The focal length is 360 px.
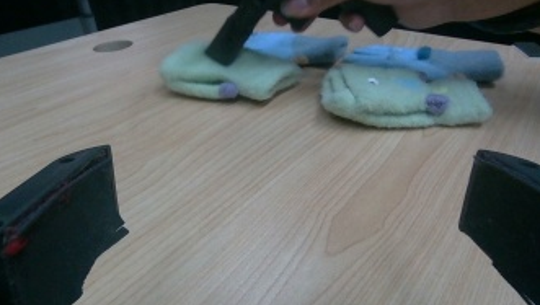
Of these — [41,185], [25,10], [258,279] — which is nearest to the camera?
[41,185]

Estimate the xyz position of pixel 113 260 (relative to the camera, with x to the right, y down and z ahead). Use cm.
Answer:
(-7.4, 5.1, 16.3)

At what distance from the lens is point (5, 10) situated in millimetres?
1294

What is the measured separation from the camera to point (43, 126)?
274mm

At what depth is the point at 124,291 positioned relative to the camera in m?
0.150

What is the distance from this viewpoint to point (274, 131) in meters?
0.259

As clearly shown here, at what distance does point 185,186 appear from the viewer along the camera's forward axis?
207 mm

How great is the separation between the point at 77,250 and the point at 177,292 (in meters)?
0.086

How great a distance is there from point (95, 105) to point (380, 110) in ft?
0.776

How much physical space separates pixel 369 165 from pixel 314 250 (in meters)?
0.077

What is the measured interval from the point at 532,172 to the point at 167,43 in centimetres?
44.4

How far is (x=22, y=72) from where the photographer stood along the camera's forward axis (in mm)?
378

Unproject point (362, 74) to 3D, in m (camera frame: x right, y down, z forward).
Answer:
(0.072, -0.061, 0.277)

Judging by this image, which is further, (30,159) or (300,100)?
(300,100)

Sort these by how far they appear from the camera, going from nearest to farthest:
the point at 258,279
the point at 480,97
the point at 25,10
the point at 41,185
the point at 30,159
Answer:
the point at 41,185 → the point at 258,279 → the point at 30,159 → the point at 480,97 → the point at 25,10

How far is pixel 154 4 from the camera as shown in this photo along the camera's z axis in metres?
1.496

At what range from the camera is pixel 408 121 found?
0.253 meters

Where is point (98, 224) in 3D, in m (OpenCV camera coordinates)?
(-0.040, 0.017, 0.081)

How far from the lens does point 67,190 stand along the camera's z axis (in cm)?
6.9

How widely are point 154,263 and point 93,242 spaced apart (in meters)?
0.090

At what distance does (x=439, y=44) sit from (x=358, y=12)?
0.186 meters

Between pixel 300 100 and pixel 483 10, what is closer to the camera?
pixel 483 10

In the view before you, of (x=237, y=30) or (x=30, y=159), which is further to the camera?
(x=237, y=30)
